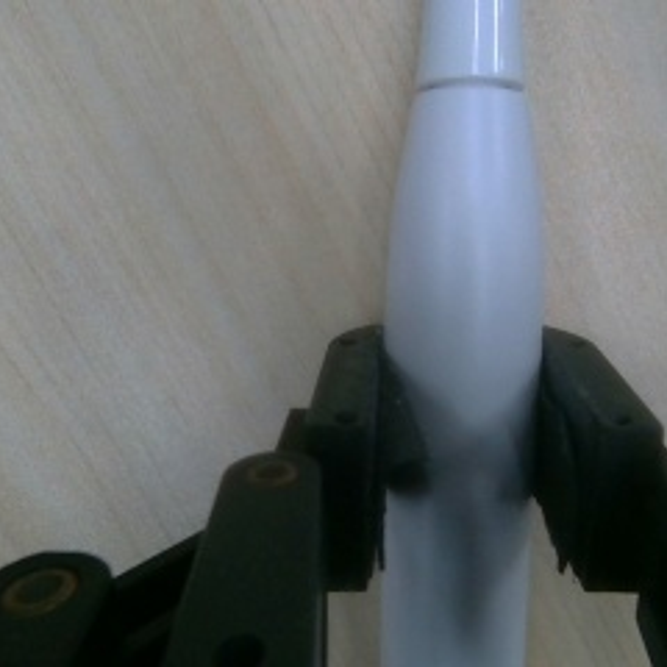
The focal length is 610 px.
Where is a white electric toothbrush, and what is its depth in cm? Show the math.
Pixel: (462, 318)
Opposite edges: (387, 332), (540, 334)
Apparent size = sqrt((540 - 387)^2 + (334 - 332)^2) = 153 px
Real size ≈ 2.1 cm
Depth = focal length * real size / apparent size = 610 * 2.1 / 153 = 8.4 cm
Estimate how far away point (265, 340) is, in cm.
11.4
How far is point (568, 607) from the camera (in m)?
0.128
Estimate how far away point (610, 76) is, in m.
0.104
